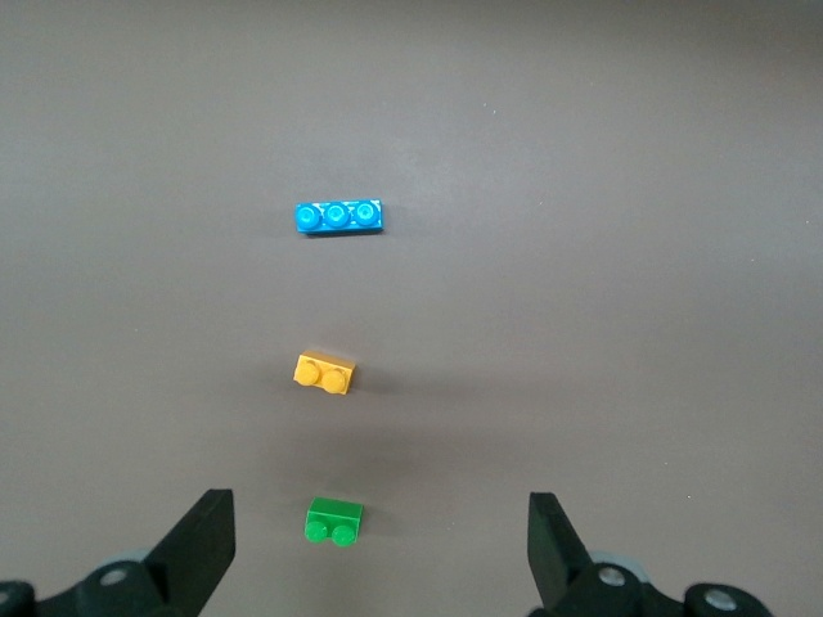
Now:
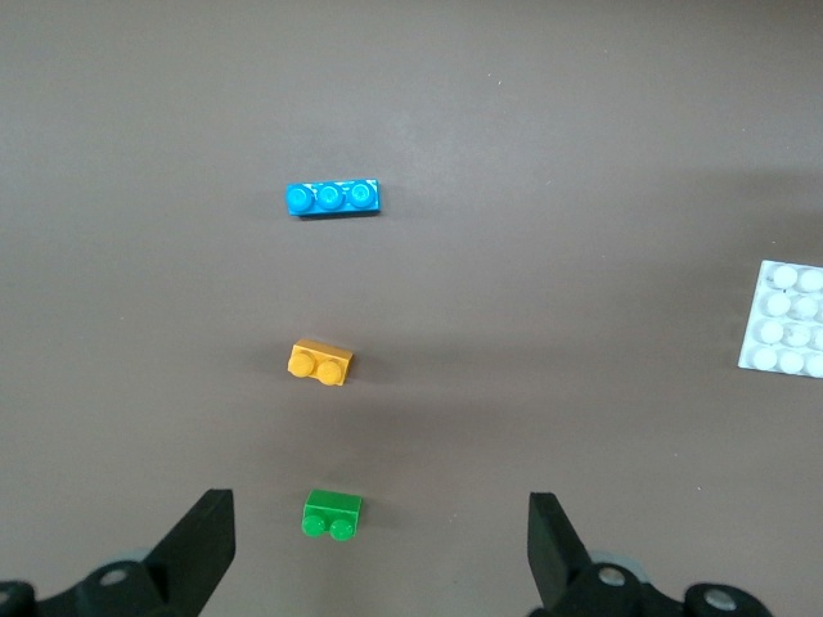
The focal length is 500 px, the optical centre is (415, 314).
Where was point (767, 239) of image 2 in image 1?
[747, 258]
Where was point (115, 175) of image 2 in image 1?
[134, 194]
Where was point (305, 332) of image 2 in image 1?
[310, 344]
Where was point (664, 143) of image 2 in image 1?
[649, 167]
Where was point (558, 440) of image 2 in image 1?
[553, 449]
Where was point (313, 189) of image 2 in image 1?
[320, 208]
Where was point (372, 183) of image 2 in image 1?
[376, 203]
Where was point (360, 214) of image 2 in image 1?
[364, 231]
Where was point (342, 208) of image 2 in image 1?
[348, 226]
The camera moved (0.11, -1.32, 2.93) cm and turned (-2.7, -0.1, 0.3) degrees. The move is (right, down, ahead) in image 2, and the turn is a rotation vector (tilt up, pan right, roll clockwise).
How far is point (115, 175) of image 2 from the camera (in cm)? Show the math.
Match in image 1: (134, 194)
Lens distortion: small
Corrected for the turn = (134, 194) rotated by (2.7, 0.1, -0.3) degrees = (131, 170)
Shift in x = 131 - 115 = 16 px
Pixels from centre = 131 - 415 = -284 px
Depth = (focal length · move right - pixels from centre · move ahead) / shift = (500 · 0.11 - (-284) · 2.93) / 16 = (55 - (-832.12)) / 16 = 887.12 / 16 = 55.4 cm
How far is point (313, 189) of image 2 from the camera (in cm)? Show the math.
Match in image 1: (320, 208)
Lens distortion: small
Corrected for the turn = (320, 208) rotated by (2.7, 0.1, -0.3) degrees = (319, 184)
Shift in x = 319 - 313 = 6 px, too small to triangulate
Estimated depth ≈ 50.7 cm
